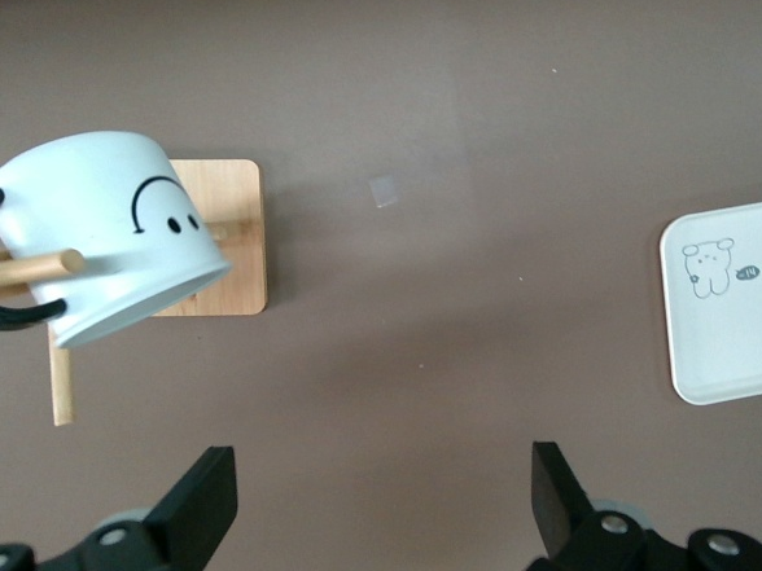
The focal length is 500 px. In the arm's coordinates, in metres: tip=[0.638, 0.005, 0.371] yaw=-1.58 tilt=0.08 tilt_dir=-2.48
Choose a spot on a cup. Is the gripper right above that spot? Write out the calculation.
Cup: at (110, 254)
Spot straight below the gripper: (392, 272)
Error right in the image ≈ -0.129 m
Error up in the image ≈ 0.059 m
Image right, in the arm's axes = (cos(yaw), sin(yaw)) = (cos(-1.58), sin(-1.58)) = (-0.009, -1.000)
Image up, in the arm's axes = (-sin(yaw), cos(yaw)) = (1.000, -0.009)
Move = error right × image right + error up × image up = -0.129 × (-0.009, -1.000) + 0.059 × (1.000, -0.009) = (0.060, 0.128) m
Target = tip + move = (0.638, 0.005) + (0.060, 0.128) = (0.698, 0.133) m
Distance to move = √(0.060² + 0.128²) = 0.141 m
Lined up (within 0.02 m)? 0.141 ≥ 0.02, so no
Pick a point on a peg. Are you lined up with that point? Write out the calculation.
Peg: at (40, 266)
Spot straight below the gripper: (392, 272)
Error right in the image ≈ -0.135 m
Error up in the image ≈ 0.060 m
Image right, in the arm's axes = (cos(yaw), sin(yaw)) = (cos(-1.58), sin(-1.58)) = (-0.009, -1.000)
Image up, in the arm's axes = (-sin(yaw), cos(yaw)) = (1.000, -0.009)
Move = error right × image right + error up × image up = -0.135 × (-0.009, -1.000) + 0.060 × (1.000, -0.009) = (0.061, 0.134) m
Target = tip + move = (0.638, 0.005) + (0.061, 0.134) = (0.699, 0.139) m
Distance to move = √(0.061² + 0.134²) = 0.147 m
Lined up (within 0.02 m)? 0.147 ≥ 0.02, so no
